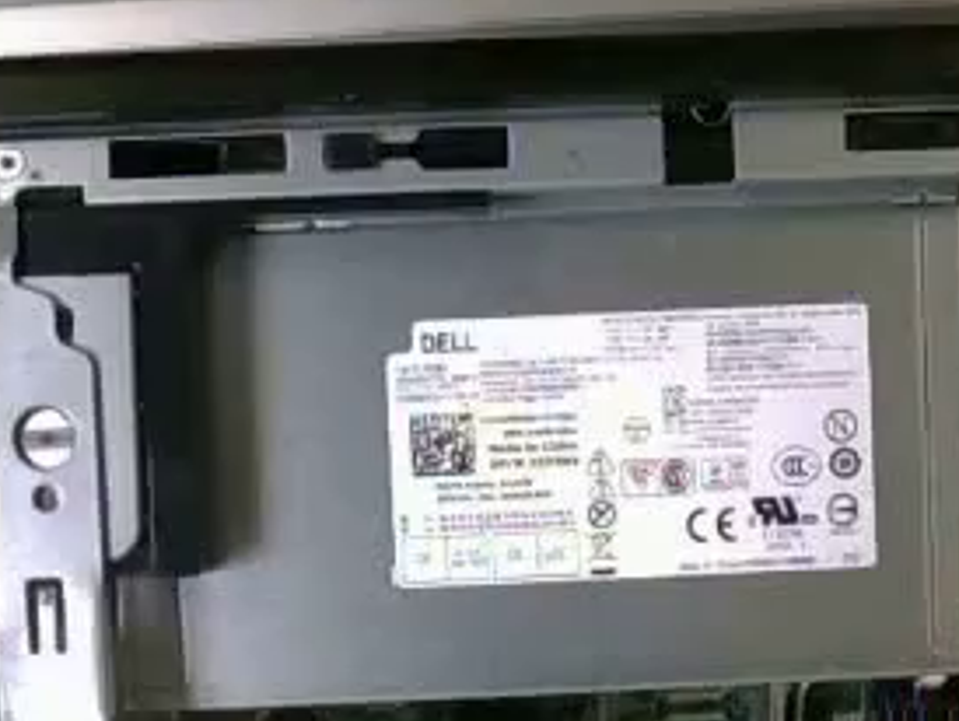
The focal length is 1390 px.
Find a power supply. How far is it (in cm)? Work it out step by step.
Location: (561, 446)
Endpoints: (543, 203), (557, 686)
Size in the image = √((557 − 543)² + (686 − 203)²) = 483 px
Actual size ≈ 7.7 cm
Depth = focal length × actual size ÷ size in the image = 1390 × 7.7 ÷ 483 = 22.2 cm
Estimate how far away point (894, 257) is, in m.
0.221
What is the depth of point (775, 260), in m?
0.221
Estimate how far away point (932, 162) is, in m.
0.211
